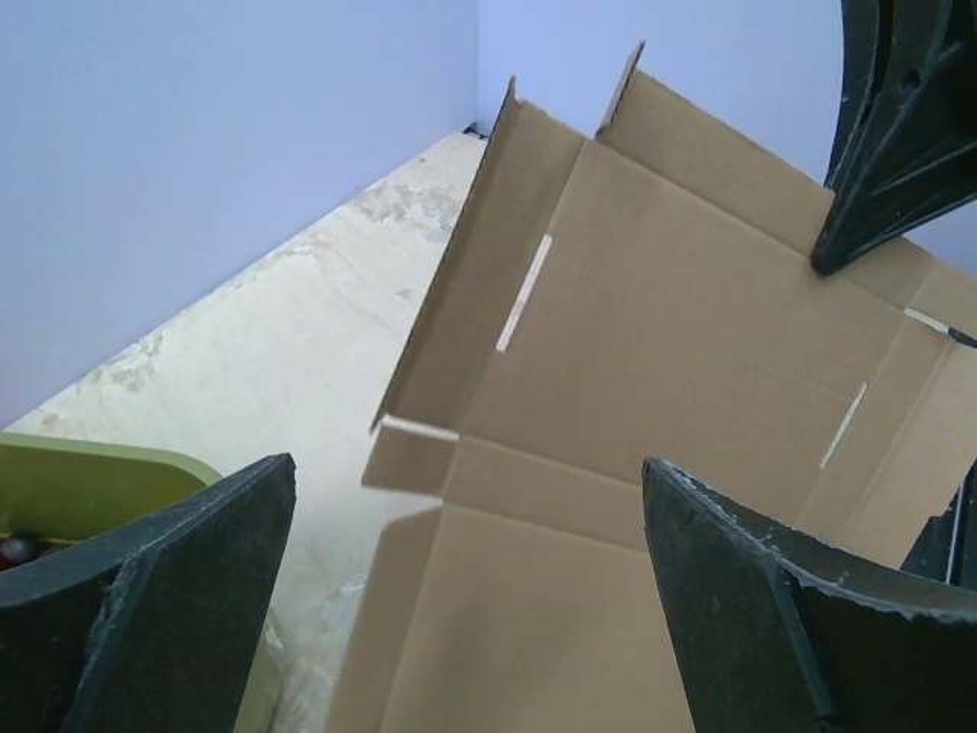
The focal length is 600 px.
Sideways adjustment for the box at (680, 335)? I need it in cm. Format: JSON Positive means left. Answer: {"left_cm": -8.9}
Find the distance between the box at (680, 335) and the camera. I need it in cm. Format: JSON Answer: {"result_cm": 26.1}
